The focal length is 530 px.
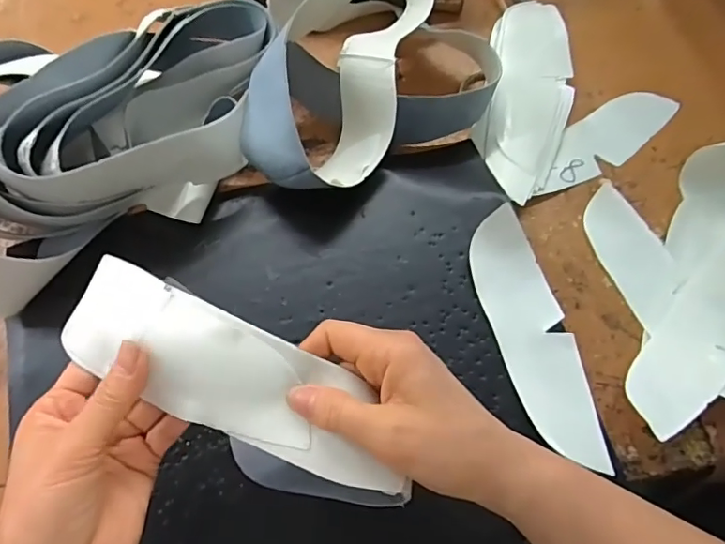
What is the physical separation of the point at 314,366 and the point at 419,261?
0.548ft

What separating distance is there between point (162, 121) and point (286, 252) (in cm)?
16.0

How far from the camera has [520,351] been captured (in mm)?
400

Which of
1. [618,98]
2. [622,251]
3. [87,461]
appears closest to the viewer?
[87,461]

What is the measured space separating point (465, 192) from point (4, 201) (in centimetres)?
35.9

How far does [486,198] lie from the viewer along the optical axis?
0.451m

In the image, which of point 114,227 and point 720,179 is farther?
point 720,179

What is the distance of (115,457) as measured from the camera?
0.958 ft

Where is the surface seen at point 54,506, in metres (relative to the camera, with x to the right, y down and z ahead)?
(-0.142, 0.108, 0.238)

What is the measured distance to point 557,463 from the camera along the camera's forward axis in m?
0.272

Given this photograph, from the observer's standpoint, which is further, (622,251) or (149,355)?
(622,251)

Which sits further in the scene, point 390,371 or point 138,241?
point 138,241

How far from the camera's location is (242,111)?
1.388 feet

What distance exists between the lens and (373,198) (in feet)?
1.488

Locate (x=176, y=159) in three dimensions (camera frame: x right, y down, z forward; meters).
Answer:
(-0.144, -0.087, 0.402)

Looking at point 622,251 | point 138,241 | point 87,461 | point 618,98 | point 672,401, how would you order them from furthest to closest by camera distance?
1. point 618,98
2. point 622,251
3. point 138,241
4. point 672,401
5. point 87,461

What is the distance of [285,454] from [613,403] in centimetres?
26.1

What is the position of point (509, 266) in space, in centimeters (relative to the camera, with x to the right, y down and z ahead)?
(11.5, -0.4, 41.8)

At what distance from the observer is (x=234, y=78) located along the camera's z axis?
452 mm

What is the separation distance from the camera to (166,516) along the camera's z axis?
1.167 ft

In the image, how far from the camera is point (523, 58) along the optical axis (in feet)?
1.669

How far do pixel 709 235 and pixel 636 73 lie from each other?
18.0 cm

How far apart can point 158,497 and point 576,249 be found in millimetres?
379
